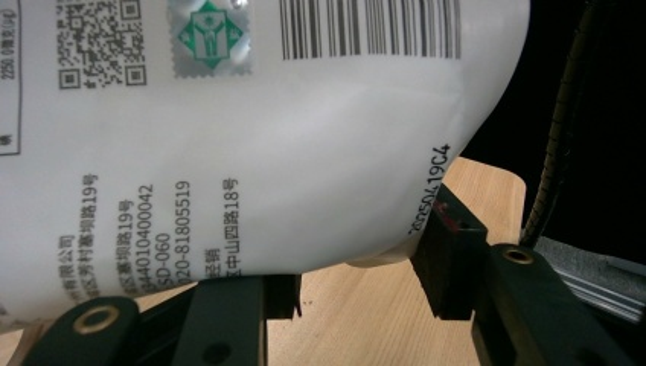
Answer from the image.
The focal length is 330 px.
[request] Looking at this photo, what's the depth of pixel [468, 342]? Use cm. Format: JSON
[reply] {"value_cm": 19.0}
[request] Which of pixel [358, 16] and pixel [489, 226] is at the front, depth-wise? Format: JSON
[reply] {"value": "pixel [358, 16]"}
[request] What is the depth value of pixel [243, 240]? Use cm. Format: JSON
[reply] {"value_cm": 6.1}
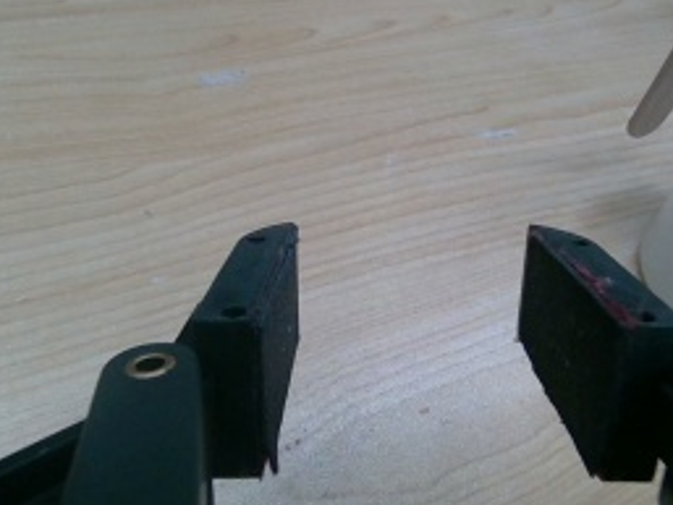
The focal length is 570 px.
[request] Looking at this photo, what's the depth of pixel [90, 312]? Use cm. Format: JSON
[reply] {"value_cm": 16.3}
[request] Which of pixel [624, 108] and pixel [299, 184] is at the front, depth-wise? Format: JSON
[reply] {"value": "pixel [299, 184]"}
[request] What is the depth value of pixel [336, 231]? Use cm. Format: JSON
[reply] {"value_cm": 19.5}
